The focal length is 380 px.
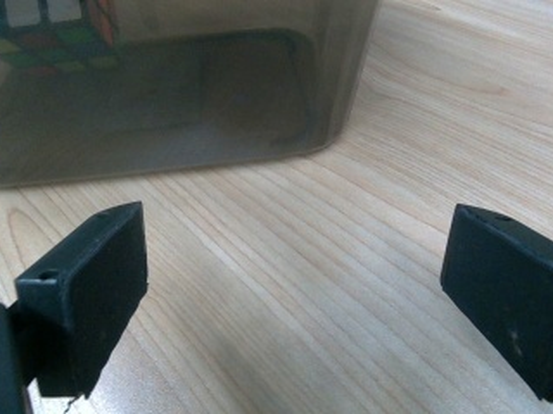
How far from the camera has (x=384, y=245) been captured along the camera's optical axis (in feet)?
0.491

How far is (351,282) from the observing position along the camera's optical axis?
0.461 ft

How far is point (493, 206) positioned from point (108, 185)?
16.9cm

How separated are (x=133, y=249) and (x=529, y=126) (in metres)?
0.194

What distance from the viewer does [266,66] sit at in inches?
5.22

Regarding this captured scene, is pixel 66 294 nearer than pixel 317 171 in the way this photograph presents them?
Yes

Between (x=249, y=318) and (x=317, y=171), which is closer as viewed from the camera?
(x=249, y=318)

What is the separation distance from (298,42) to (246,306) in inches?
3.69

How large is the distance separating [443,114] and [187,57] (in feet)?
0.443

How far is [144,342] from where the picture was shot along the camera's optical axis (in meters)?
0.128

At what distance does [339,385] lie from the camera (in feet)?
0.391

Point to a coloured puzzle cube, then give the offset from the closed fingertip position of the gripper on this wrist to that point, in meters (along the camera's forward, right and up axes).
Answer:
(38,30), offset (-0.004, -0.074, 0.060)

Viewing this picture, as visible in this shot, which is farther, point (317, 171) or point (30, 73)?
point (317, 171)

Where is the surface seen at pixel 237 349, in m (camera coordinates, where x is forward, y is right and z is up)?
(0.126, -0.013, -0.048)

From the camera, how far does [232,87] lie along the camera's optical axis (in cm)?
13.7

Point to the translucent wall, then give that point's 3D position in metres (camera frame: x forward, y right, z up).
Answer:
[151,95], at (0.135, -0.046, 0.041)

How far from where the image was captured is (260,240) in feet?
0.499

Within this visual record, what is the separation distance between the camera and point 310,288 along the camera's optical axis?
13.9 cm

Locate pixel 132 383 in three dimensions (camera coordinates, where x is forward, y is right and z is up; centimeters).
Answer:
(12.0, -4.7, -5.8)
